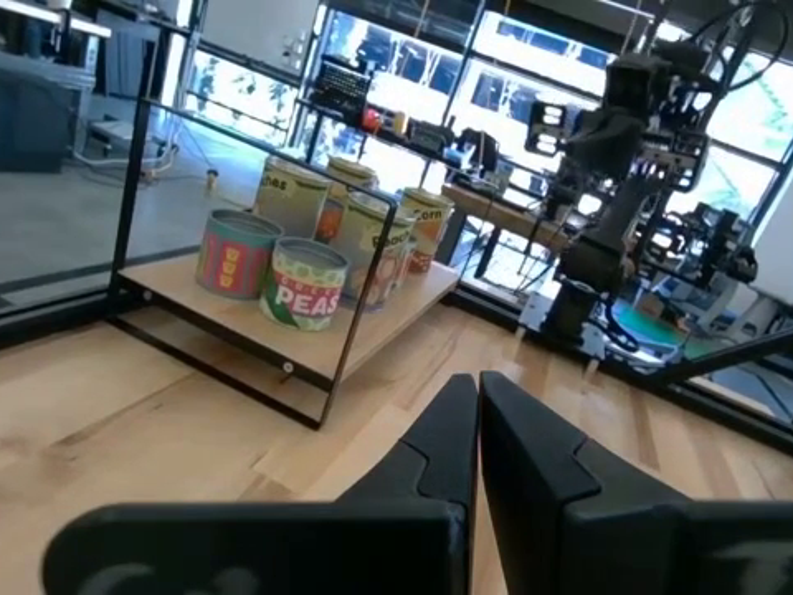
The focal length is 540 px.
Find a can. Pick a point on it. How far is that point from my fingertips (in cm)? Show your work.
Where the fingertips would meet: pixel (476, 397), depth: about 11.0 cm
Can: pixel (243, 233), depth: about 44.0 cm
Ahead = object depth - fingertip depth = 44.0 - 11.0 = 33.0 cm
Right of the fingertips: about -16.1 cm
Down from the fingertips: about -7.6 cm
Straight-line distance = sqrt(ahead^2 + right^2 + down^2) = sqrt(33.0^2 + (-16.1)^2 + (-7.6)^2) = 37.5 cm
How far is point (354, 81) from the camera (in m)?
3.846
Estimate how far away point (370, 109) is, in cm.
390.3
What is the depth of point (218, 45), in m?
3.862
